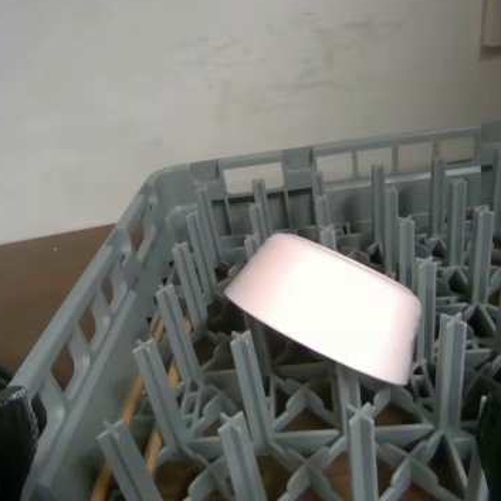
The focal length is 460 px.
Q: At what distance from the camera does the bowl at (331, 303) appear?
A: Its depth is about 23.8 cm.
